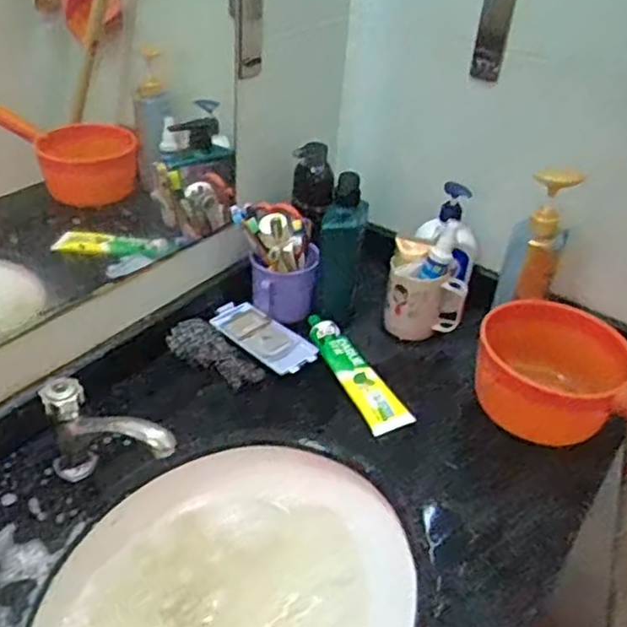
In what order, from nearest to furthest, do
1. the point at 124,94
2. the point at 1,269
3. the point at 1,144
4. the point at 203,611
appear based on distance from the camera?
1. the point at 203,611
2. the point at 1,269
3. the point at 124,94
4. the point at 1,144

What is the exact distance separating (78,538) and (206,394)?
0.234 m

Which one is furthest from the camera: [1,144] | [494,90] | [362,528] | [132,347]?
[1,144]

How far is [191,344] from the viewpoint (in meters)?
0.845

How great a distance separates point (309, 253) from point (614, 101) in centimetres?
39.8

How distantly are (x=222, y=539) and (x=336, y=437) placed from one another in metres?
0.172

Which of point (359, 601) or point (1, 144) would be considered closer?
point (359, 601)

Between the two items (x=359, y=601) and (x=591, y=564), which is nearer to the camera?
(x=359, y=601)

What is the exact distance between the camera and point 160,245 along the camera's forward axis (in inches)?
40.33

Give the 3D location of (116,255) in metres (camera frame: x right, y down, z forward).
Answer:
(-0.305, -0.090, 1.015)

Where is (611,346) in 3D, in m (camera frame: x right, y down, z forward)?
(0.350, 0.038, 0.797)

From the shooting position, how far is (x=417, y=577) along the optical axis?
65.3 centimetres

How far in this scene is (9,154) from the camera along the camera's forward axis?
66.30 inches

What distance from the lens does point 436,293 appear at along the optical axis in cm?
88.2

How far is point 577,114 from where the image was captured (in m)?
0.818

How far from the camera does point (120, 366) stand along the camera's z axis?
80.9cm

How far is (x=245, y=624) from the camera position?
2.218ft

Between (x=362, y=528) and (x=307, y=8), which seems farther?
(x=307, y=8)

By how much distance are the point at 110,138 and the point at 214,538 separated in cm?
73.0

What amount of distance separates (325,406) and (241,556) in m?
0.194

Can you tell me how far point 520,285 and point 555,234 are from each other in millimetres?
80

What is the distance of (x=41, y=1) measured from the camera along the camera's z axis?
118.6 centimetres

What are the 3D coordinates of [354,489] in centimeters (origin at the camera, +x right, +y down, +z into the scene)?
(4.6, 20.3, 77.2)
